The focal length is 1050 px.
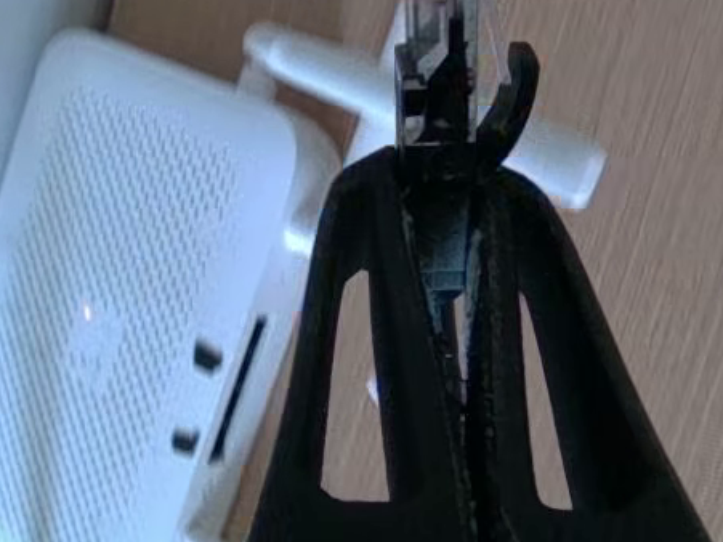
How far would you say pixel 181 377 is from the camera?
1.216 feet

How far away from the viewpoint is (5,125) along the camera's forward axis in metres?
0.390

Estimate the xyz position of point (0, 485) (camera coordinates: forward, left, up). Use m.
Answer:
(0.417, 0.145, -0.086)

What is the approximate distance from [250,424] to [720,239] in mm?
170

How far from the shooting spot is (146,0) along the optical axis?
1.386ft

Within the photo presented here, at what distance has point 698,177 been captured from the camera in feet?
1.047

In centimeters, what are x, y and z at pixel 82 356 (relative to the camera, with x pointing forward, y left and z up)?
(39.3, 10.5, -3.2)

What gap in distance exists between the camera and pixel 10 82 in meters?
0.384

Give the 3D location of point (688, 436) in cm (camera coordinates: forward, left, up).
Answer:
(31.8, -9.9, -5.0)

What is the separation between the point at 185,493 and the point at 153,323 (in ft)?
0.201

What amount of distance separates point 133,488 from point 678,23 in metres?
0.247

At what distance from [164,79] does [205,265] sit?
0.229 feet

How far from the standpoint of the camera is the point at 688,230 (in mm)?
320

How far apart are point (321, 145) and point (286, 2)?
7.5 centimetres

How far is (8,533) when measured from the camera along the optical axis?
0.416 metres

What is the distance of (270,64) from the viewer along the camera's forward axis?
35.6 centimetres

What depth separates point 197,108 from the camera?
0.365 meters
